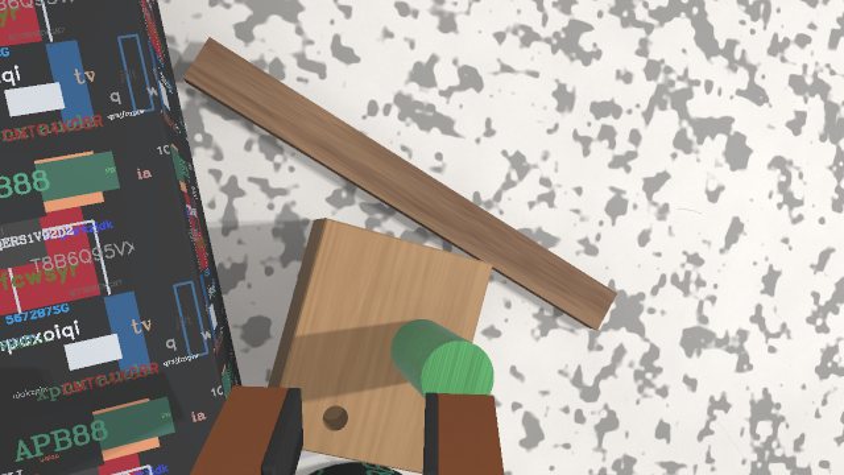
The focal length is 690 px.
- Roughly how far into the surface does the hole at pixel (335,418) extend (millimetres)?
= 11
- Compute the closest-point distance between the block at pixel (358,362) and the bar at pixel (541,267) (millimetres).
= 4
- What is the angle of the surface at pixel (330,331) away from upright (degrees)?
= 90
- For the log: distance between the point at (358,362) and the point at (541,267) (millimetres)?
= 84
